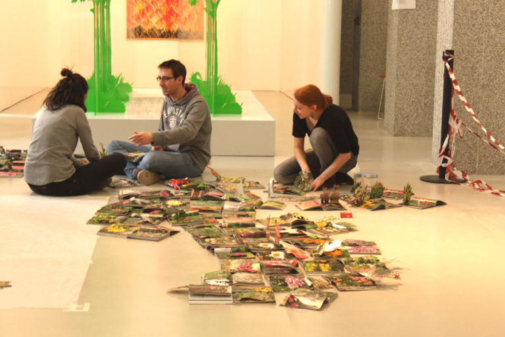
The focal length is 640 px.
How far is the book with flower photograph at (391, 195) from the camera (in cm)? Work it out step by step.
Endpoints: (383, 194), (403, 195)
Actual size ≈ 16.3 cm
Size in the image = sqrt((403 - 383)^2 + (195 - 194)^2) = 20 px
Depth = focal length * actual size / size in the image = 640 * 16.3 / 20 = 521.6 cm
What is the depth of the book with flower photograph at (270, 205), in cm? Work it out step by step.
Endpoints: (260, 204), (285, 205)
Actual size ≈ 19.1 cm
Size in the image = sqrt((285 - 260)^2 + (205 - 204)^2) = 25 px
Depth = focal length * actual size / size in the image = 640 * 19.1 / 25 = 489.0 cm
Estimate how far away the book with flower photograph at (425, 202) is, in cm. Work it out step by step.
Endpoints: (410, 199), (446, 204)
Actual size ≈ 28.8 cm
Size in the image = sqrt((446 - 410)^2 + (204 - 199)^2) = 36 px
Depth = focal length * actual size / size in the image = 640 * 28.8 / 36 = 512.0 cm
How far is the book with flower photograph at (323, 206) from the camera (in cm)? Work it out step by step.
Endpoints: (295, 205), (342, 205)
Actual size ≈ 35.3 cm
Size in the image = 342 - 295 = 47 px
Depth = focal length * actual size / size in the image = 640 * 35.3 / 47 = 480.7 cm
